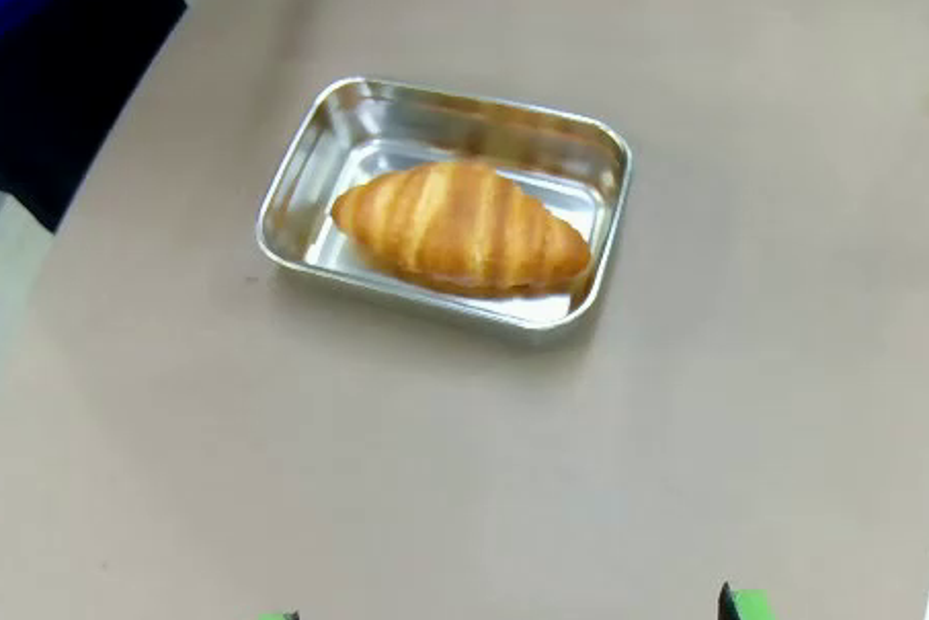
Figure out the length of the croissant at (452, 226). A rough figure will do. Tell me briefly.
The actual length of the croissant at (452, 226) is close to 138 millimetres.
